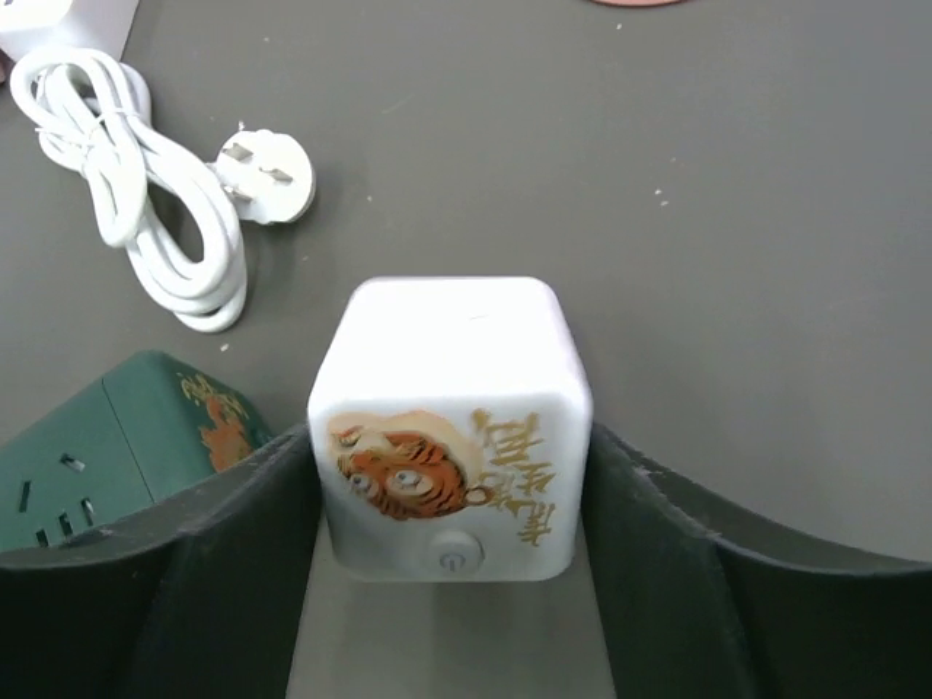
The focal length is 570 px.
How far away is the plug at (264, 168) from the hand's fingertips?
[A] 1.4 inches
[B] 9.5 inches
[C] 5.0 inches
[D] 2.6 inches
-> C
